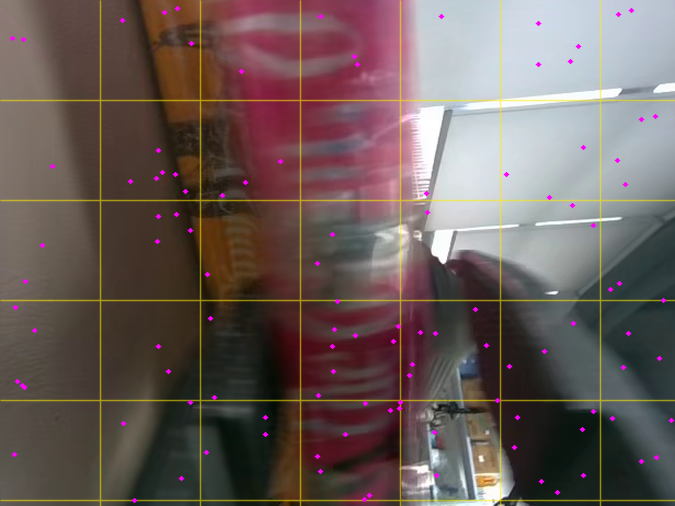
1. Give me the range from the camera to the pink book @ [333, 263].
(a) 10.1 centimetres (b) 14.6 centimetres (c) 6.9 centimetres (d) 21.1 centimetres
c
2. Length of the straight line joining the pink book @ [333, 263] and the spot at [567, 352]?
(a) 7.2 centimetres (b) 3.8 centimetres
b
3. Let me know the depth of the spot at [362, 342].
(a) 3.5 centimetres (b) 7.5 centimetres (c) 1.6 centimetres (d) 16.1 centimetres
b
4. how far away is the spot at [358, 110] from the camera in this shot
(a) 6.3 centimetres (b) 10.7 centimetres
a
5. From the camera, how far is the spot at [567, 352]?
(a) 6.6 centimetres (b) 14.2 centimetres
a
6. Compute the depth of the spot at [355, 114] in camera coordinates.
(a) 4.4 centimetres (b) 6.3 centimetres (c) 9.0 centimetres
b
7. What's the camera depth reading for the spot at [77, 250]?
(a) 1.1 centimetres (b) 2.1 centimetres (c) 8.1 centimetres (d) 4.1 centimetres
c
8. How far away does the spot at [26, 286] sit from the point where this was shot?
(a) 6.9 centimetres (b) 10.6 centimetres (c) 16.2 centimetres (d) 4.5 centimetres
a
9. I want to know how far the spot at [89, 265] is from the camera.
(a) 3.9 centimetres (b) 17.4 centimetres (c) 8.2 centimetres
c
